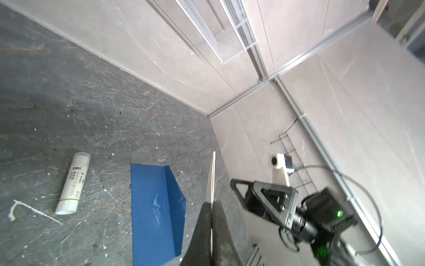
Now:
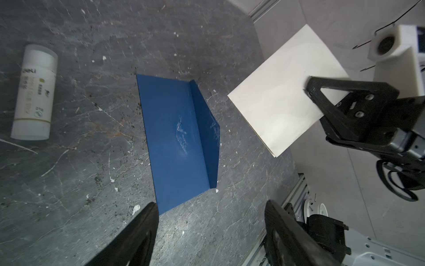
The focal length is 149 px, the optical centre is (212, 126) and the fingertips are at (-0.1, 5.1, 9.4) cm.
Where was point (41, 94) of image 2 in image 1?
[80, 182]
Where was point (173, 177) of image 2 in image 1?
[147, 246]
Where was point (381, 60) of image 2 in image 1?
[274, 168]
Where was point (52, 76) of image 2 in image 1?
[86, 170]
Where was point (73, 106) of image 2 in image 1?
[89, 188]
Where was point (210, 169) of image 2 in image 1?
[176, 238]
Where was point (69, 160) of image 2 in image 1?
[80, 230]
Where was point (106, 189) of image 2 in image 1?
[99, 255]
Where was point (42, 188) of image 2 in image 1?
[59, 253]
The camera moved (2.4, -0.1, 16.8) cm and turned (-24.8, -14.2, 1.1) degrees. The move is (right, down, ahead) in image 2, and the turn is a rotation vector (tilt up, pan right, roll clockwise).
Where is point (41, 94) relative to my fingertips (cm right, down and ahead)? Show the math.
In image 1: (80, 182)
Lens distortion: small
With the camera's turn undone = (80, 182) rotated by (24.8, 14.2, -1.1) degrees = (140, 113)
Parallax in x = 140 - 41 = 99 px
Pixels from centre = 140 - 212 = -72 px
Depth = (focal length * move right - pixels from centre * move ahead) / parallax = (149 * 2.4 - (-72) * 16.8) / 99 = (357.6 - (-1209.6)) / 99 = 1567.2 / 99 = 15.8 cm
Right of the camera ≈ -18.2 cm
Down from the camera ≈ -3.2 cm
From the fingertips = (right, down, depth) - fingertips = (-18.2, -3.2, 15.8) - (-0.1, 5.1, 9.4) = (-18.1, -8.3, 6.4) cm
Between the fingers? no
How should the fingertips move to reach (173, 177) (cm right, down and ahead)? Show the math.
In image 1: (147, 246)
Lens distortion: small
With the camera's turn undone = (147, 246) rotated by (24.8, 14.2, -1.1) degrees = (197, 160)
Parallax in x = 197 - 173 = 24 px
Pixels from centre = 197 - 212 = -15 px
Depth = (focal length * move right - pixels from centre * move ahead) / parallax = (149 * 2.4 - (-15) * 16.8) / 24 = (357.6 - (-252)) / 24 = 609.6 / 24 = 25.4 cm
Right of the camera ≈ -6.7 cm
Down from the camera ≈ 8.3 cm
From the fingertips = (right, down, depth) - fingertips = (-6.7, 8.3, 25.4) - (-0.1, 5.1, 9.4) = (-6.6, 3.2, 16.0) cm
Between the fingers? no
